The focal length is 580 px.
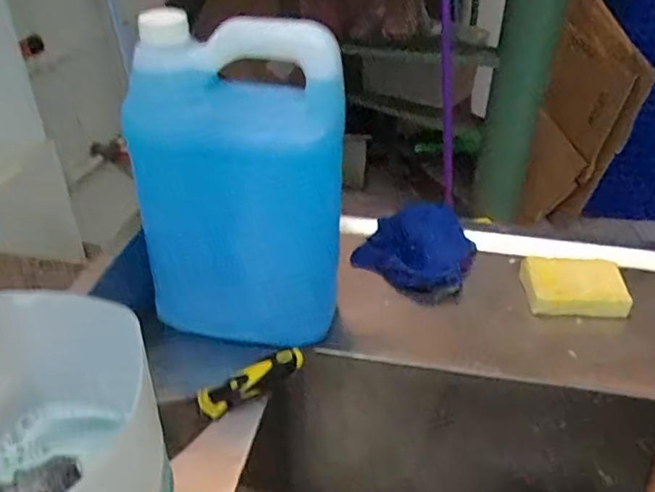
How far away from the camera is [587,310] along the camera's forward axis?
64.4 cm

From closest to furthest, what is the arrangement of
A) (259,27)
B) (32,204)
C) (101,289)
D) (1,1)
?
(259,27) → (101,289) → (1,1) → (32,204)

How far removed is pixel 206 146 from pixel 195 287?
159 mm

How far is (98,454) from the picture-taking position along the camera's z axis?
407mm

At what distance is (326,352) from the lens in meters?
0.609

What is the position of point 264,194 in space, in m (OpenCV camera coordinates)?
(-0.059, -0.048, 0.545)

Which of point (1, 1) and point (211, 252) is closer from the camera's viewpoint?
point (211, 252)

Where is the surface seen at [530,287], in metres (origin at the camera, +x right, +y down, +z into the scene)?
(0.233, 0.047, 0.668)

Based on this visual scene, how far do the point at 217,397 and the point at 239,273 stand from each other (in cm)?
12.5

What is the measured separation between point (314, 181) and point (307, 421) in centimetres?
29.4

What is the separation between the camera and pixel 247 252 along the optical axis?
23.04 inches

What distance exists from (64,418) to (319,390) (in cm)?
28.7

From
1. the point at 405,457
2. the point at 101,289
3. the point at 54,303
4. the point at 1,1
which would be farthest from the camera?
the point at 1,1

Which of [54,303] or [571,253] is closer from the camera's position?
[54,303]

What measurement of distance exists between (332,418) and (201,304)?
20.7 cm

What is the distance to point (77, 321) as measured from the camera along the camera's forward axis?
1.243 ft

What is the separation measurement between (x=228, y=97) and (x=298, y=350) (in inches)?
9.94

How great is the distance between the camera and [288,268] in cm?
60.6

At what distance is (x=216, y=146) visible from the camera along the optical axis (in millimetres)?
504

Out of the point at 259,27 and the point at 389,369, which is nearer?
the point at 259,27

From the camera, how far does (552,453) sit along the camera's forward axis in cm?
65.4

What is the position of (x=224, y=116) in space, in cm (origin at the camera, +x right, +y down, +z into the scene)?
(-8.8, -11.0, 49.5)

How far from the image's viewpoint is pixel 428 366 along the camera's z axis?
60.4 cm
